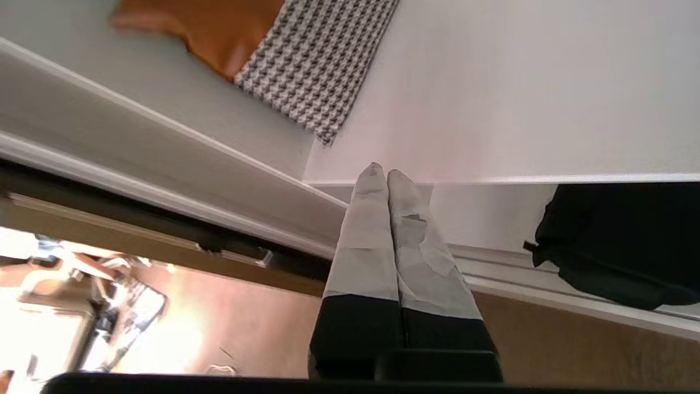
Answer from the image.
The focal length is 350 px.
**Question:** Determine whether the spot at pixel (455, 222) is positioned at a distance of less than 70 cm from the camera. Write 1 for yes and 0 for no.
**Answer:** 0

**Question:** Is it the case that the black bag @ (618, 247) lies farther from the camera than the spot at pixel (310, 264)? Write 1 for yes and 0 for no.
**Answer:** 0

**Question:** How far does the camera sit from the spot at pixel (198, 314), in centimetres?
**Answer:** The depth is 201.5 cm.

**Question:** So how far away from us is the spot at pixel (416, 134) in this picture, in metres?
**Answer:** Roughly 0.563 m from the viewpoint.

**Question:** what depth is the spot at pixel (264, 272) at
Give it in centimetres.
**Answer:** Roughly 83.9 cm.

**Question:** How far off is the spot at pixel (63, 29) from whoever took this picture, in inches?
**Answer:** Looks like 18.8 in.

